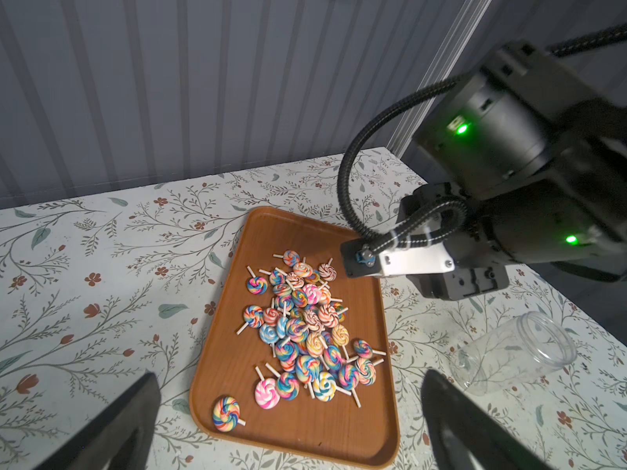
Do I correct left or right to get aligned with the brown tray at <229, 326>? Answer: My answer: left.
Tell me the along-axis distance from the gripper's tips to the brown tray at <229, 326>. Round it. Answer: About 17cm.
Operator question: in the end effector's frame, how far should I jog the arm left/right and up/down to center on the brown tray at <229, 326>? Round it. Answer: Move 7cm left and 15cm down.
